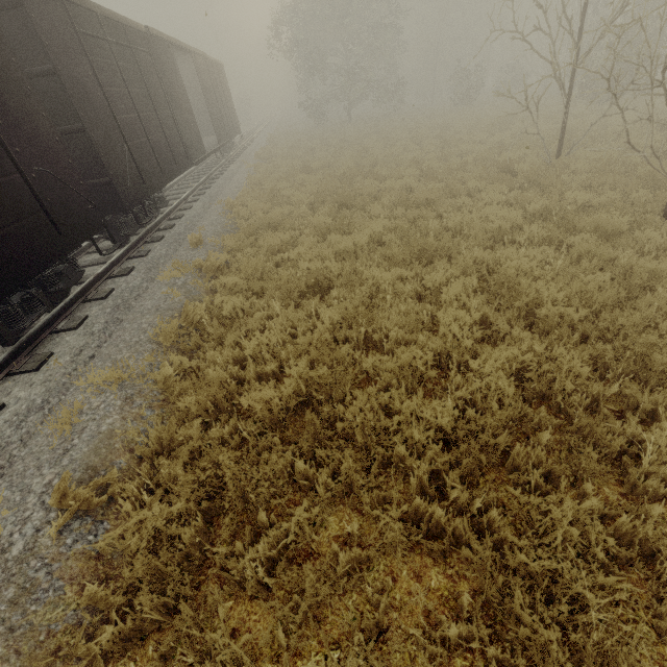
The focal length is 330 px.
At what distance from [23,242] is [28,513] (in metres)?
3.46

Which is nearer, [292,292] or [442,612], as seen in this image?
[442,612]

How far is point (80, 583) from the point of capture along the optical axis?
2.81 meters

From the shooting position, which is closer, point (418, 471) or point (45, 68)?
point (418, 471)

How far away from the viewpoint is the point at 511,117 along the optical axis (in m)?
20.0

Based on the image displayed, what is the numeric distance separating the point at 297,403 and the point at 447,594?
2.34 meters

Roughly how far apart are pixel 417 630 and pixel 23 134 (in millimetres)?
7432

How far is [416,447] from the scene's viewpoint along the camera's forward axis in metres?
3.47

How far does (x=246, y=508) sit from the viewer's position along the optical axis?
10.5ft

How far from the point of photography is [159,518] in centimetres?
286

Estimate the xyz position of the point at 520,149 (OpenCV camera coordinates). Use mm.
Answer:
(6648, -6537, 11852)

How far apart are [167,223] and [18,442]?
26.9 feet

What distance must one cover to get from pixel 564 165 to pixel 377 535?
1176 centimetres

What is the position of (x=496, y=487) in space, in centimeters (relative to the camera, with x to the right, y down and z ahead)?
(156, 147, 320)

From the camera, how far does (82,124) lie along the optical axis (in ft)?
20.2

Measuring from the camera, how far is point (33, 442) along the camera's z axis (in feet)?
12.6

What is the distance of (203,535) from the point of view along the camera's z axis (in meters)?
3.13

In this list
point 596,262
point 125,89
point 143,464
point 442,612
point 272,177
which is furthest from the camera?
point 272,177

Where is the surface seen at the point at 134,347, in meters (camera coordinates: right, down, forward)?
(-3.06, 0.22, 5.15)

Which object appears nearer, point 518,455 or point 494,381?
point 518,455

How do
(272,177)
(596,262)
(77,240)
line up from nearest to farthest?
(596,262), (77,240), (272,177)

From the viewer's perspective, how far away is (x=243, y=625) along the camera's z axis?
2.63m
